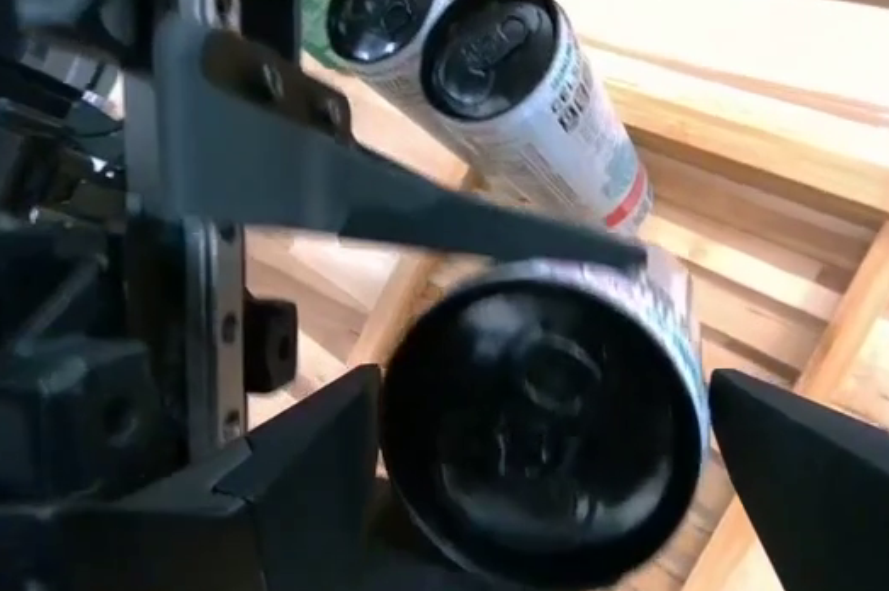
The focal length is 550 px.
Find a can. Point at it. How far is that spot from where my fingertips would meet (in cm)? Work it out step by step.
Where the fingertips would meet: at (561, 385), depth: about 10.9 cm
Can: at (515, 92), depth: about 17.8 cm
Forward = object depth - fingertip depth = 17.8 - 10.9 = 6.9 cm
Right of the fingertips: about -0.8 cm
Down from the fingertips: about -8.3 cm
Straight-line distance = sqrt(forward^2 + right^2 + down^2) = sqrt(6.9^2 + (-0.8)^2 + (-8.3)^2) = 10.8 cm
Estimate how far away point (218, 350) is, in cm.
10.7
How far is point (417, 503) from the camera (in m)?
0.10
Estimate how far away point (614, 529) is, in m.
0.10
